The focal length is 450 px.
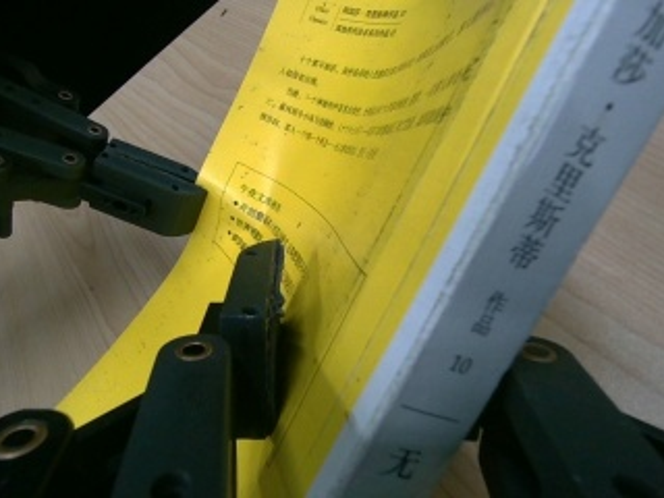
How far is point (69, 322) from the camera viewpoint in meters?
0.228

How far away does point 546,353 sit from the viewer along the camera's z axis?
74mm

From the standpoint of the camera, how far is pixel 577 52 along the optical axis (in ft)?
0.171

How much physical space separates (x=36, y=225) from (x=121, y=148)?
180 millimetres

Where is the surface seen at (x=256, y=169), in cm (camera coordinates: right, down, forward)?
(-2.5, -2.6, 14.6)

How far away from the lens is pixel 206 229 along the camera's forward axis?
0.171m

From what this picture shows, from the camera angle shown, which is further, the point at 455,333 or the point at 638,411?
the point at 638,411

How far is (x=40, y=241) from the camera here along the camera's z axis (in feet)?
0.905

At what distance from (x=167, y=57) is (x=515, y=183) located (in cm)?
34.9

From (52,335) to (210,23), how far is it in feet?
0.818

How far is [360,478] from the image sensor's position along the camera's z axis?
2.51 inches

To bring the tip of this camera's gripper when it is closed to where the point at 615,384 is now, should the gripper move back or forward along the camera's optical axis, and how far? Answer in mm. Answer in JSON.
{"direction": "forward", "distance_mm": 21}

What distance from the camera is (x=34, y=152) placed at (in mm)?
138

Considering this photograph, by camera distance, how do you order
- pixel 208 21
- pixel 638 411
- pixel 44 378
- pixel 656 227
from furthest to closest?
pixel 208 21
pixel 44 378
pixel 656 227
pixel 638 411

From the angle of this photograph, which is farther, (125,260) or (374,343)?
(125,260)

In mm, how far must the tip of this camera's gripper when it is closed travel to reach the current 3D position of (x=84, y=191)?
98

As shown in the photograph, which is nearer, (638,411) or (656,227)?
(638,411)

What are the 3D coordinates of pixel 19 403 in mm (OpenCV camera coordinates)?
(-155, 77, 211)

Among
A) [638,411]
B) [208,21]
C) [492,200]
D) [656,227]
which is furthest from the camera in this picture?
[208,21]

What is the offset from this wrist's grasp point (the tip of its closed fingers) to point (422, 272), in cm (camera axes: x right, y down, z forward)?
(1.1, -0.3, -5.4)

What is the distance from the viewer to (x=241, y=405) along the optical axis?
76mm

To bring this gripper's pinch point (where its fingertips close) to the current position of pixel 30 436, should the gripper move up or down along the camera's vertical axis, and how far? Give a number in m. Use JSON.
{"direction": "down", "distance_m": 0.018}

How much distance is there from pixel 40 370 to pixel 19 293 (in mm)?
66

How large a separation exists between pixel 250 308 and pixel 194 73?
0.281m

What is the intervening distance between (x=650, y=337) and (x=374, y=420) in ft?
0.375

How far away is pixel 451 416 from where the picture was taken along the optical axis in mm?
64

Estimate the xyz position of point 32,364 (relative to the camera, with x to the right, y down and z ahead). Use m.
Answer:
(-0.156, 0.060, 0.223)
